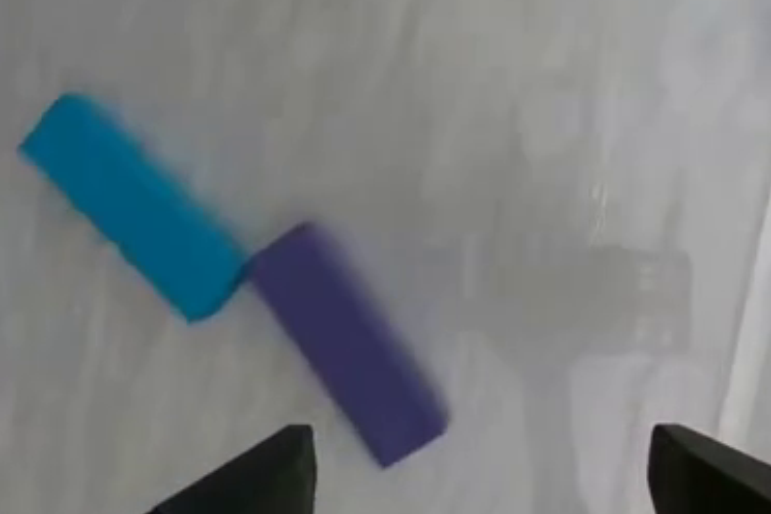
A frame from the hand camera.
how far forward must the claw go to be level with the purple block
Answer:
94 millimeters
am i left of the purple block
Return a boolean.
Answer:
false
